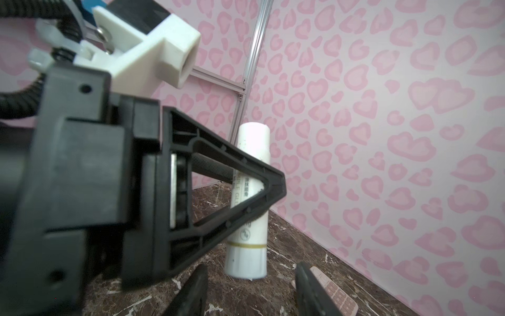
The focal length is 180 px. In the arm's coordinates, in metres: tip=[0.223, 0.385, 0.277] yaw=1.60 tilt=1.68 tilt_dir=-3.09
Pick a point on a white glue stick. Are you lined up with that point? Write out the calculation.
White glue stick: pixel (246, 242)
Going straight down, the gripper lands at: (247, 264)
Gap right in the picture ~ -0.002 m
Gap up in the picture ~ 0.007 m
Picture right, in the arm's axes = (cos(yaw), sin(yaw)) = (cos(1.60), sin(1.60)) = (-0.029, 1.000)
Picture up, in the arm's axes = (-sin(yaw), cos(yaw)) = (-1.000, -0.029)
Move = gap right * picture right + gap up * picture up = -0.002 * (-0.029, 1.000) + 0.007 * (-1.000, -0.029) = (-0.007, -0.002) m
Target = tip + move = (0.223, 0.385) + (-0.007, -0.002) = (0.216, 0.383) m
Length of the move = sqrt((-0.007)**2 + (-0.002)**2) = 0.007 m
Lined up (within 0.02 m)? 0.007 < 0.02, so yes
